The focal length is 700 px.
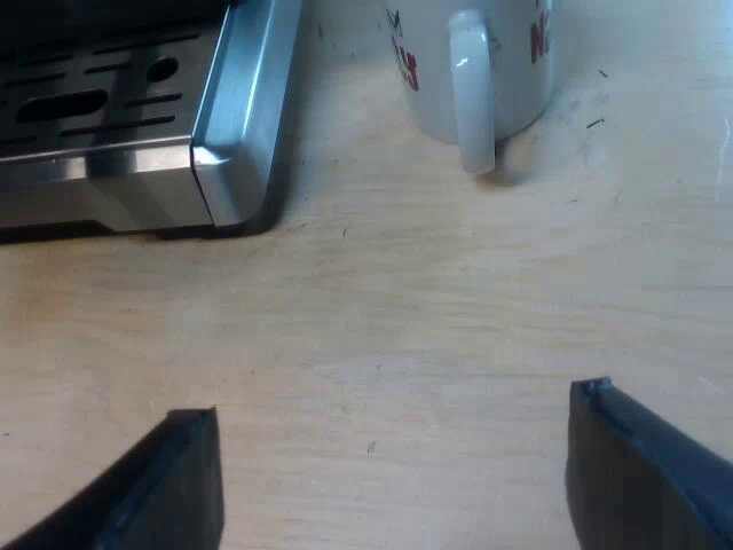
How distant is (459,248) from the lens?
0.34m

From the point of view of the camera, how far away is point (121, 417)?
13.08 inches

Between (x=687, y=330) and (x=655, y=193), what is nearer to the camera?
(x=687, y=330)

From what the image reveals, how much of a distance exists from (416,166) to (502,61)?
0.239 feet

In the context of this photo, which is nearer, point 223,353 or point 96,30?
point 223,353

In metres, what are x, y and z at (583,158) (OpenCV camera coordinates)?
(0.105, -0.066, 0.357)

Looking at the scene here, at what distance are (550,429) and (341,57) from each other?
273mm

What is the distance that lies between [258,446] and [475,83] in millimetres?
185

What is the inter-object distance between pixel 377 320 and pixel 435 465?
0.251ft

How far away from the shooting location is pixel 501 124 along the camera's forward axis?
0.37 meters

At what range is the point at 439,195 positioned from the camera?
365 mm

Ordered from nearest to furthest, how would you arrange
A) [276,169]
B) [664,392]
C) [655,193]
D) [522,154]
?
[664,392], [655,193], [522,154], [276,169]

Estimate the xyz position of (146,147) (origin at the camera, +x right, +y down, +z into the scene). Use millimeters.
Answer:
(-114, -69, 347)

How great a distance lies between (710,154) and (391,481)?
0.718ft

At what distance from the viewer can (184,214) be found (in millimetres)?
365

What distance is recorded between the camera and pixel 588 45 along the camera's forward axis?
40.1cm

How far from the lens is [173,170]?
34.0 cm

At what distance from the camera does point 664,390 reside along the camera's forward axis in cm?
28.4

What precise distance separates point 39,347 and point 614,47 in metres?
0.35

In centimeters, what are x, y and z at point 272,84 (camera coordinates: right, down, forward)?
(-5.8, -11.2, 38.5)

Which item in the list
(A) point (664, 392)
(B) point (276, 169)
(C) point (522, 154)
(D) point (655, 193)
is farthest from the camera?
(B) point (276, 169)

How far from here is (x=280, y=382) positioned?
1.063 ft
